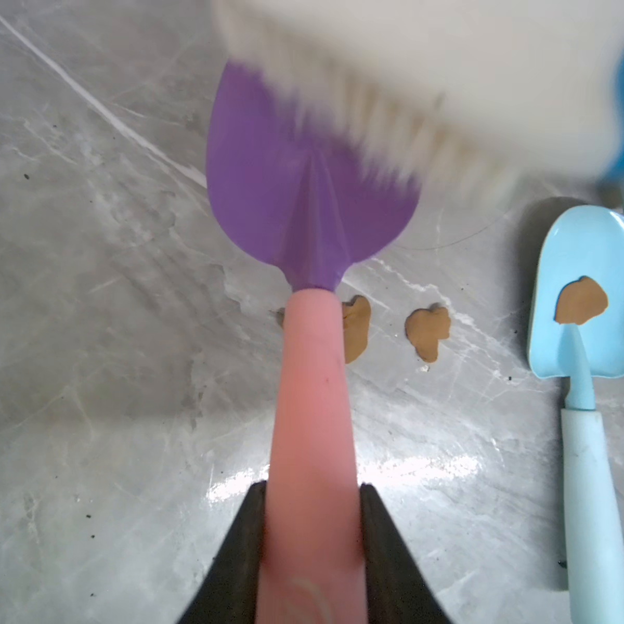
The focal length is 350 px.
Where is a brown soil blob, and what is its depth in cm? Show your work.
Location: (584, 302)
Edge pixels: (555, 314), (602, 289)
Span in pixels = √((602 - 555)² + (314 - 289)²) = 53 px
Actual span ≈ 2.9 cm
Depth = focal length · actual span / span in pixels = 350 · 2.9 / 53 = 19.2 cm
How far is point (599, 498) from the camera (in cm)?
17.6
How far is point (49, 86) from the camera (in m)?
0.17
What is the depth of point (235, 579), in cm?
6.1
